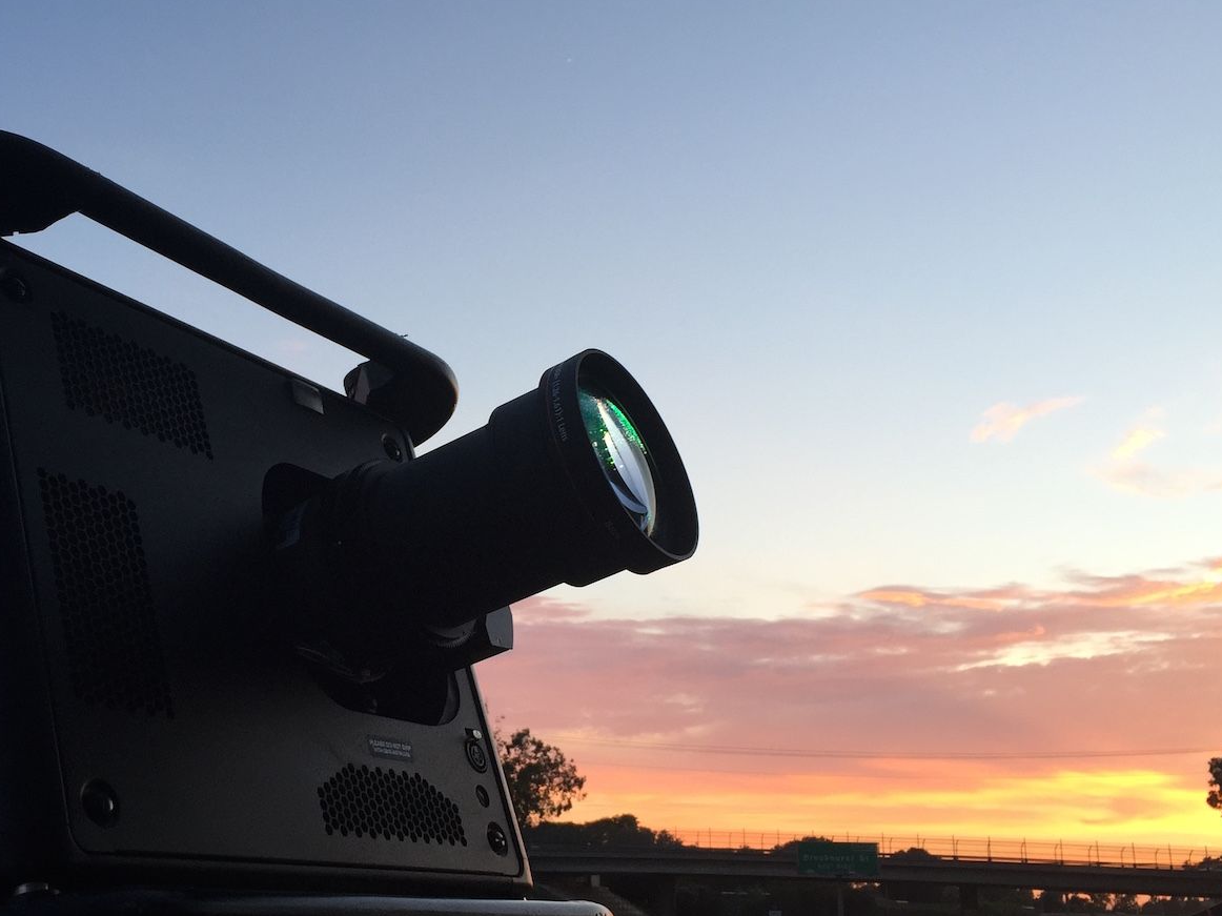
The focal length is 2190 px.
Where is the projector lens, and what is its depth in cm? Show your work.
Pixel: (496, 511)
Endpoints: (288, 597), (674, 443)
Size in pixels = √((674 − 288)² + (597 − 443)²) = 416 px
Actual size ≈ 24.3 cm
Distance from the camera = focal length × actual size ÷ size in pixels = 2190 × 24.3 ÷ 416 = 127.9 cm
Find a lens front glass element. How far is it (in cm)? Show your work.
Pixel: (619, 454)
Endpoints: (588, 382), (654, 531)
Size in pixels = √((654 − 588)² + (531 − 382)²) = 163 px
Actual size ≈ 9.7 cm
Distance from the camera = focal length × actual size ÷ size in pixels = 2190 × 9.7 ÷ 163 = 130.3 cm
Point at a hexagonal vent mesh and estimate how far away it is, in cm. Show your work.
Pixel: (105, 595)
Endpoints: (63, 474), (137, 713)
Size in pixels = √((137 − 63)² + (713 − 474)²) = 250 px
Actual size ≈ 13.3 cm
Distance from the camera = focal length × actual size ÷ size in pixels = 2190 × 13.3 ÷ 250 = 116.5 cm
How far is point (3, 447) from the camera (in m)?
1.15
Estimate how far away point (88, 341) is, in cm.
125.8
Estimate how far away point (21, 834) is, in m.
1.08
